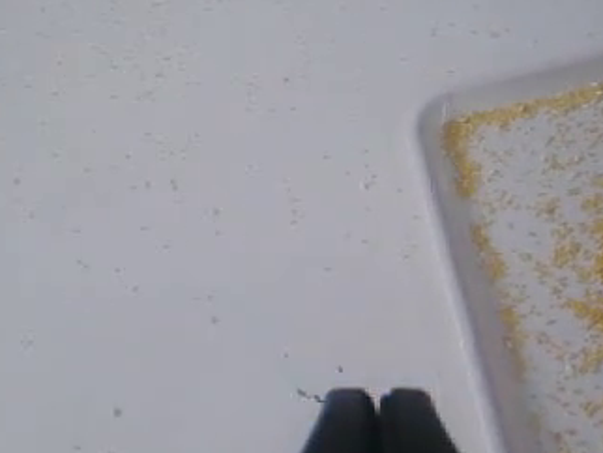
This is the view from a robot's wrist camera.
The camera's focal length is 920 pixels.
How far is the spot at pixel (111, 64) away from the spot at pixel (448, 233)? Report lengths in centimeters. 23.6 cm
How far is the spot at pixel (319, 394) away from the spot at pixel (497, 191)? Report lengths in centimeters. 12.7 cm
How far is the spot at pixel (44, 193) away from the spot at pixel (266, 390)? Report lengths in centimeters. 17.6 cm
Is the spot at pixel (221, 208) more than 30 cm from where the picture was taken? yes
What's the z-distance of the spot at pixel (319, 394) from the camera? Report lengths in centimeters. 38.3 cm
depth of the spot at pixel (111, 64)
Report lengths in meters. 0.540 m
